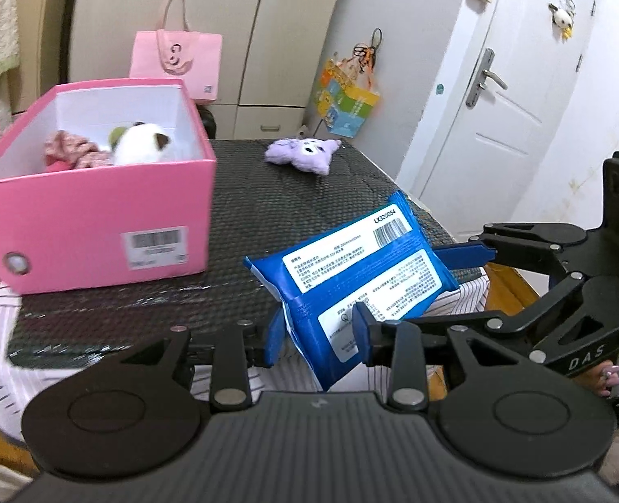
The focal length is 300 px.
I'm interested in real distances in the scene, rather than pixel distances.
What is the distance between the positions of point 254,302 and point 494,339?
0.614ft

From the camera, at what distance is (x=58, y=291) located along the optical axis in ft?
0.62

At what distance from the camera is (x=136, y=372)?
0.208 ft

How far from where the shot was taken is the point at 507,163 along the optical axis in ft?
3.61

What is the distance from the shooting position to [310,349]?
0.509 ft

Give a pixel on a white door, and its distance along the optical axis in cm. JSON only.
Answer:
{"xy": [497, 109], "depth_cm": 87.1}

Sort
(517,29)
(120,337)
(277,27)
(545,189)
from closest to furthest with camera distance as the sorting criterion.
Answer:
(120,337) → (517,29) → (277,27) → (545,189)

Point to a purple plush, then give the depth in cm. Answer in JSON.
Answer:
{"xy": [303, 153], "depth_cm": 42.9}

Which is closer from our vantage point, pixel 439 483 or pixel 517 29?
pixel 439 483

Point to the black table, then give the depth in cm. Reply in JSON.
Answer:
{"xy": [248, 214], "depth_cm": 34.1}

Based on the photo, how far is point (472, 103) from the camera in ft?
2.65

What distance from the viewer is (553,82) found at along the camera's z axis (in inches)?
33.71

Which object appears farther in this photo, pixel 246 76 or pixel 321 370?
pixel 246 76

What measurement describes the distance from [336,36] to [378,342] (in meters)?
1.36

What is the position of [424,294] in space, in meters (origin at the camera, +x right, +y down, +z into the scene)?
(0.076, 0.029, 0.189)

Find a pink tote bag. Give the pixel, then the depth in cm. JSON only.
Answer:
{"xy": [176, 64], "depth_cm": 79.1}

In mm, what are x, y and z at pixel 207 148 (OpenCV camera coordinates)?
(-74, -74, 203)

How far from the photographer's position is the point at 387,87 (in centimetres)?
88.9

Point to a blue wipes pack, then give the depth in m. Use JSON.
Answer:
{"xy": [353, 287], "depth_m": 0.175}

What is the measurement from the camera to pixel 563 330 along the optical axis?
8.7 cm

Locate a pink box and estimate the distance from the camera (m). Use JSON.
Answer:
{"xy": [94, 214], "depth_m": 0.166}

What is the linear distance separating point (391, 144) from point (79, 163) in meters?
0.89

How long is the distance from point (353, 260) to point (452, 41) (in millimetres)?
848
